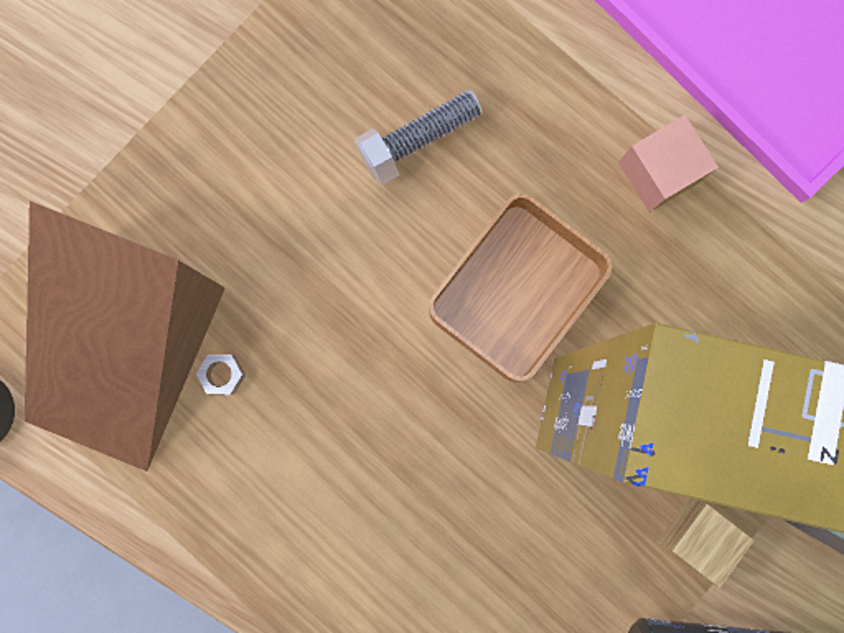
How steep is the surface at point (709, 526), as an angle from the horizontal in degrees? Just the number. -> 0
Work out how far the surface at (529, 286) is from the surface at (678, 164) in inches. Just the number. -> 5
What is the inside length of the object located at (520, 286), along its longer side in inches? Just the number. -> 4
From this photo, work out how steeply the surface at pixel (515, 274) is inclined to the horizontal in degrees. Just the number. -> 0
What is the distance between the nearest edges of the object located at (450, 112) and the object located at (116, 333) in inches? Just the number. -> 5
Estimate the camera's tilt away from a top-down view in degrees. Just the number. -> 6
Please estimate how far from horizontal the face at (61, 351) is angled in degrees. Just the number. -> 41
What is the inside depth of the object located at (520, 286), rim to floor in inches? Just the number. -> 1
